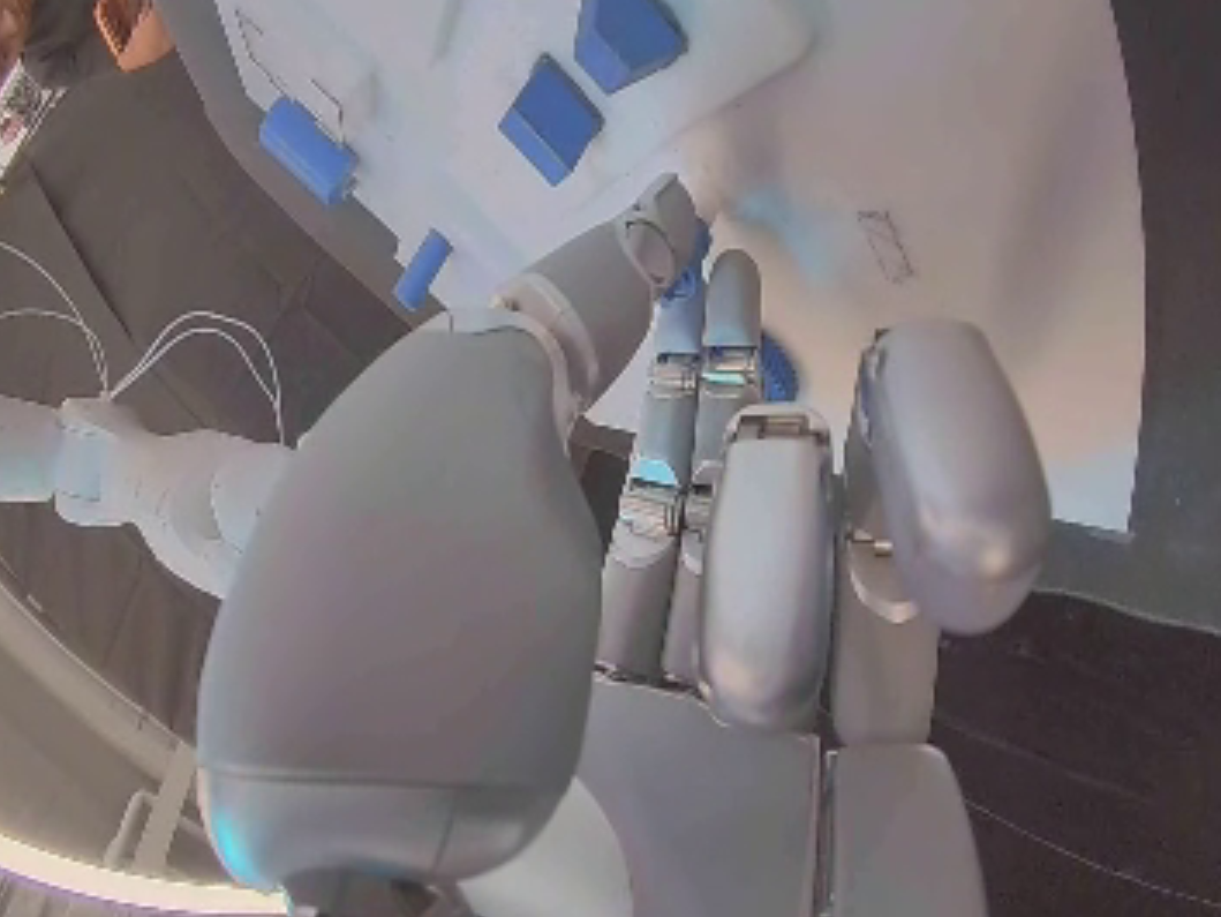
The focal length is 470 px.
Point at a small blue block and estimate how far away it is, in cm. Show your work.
Position in the image: (548, 119)
Opposite edges: (520, 91), (583, 155)
Apparent size = √((583 - 520)² + (155 - 91)²) = 90 px
Physical size ≈ 2.2 cm
Distance = focal length · physical size / apparent size = 470 · 2.2 / 90 = 11.5 cm
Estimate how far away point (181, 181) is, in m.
0.952
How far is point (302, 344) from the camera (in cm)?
115.3
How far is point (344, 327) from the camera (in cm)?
120.6
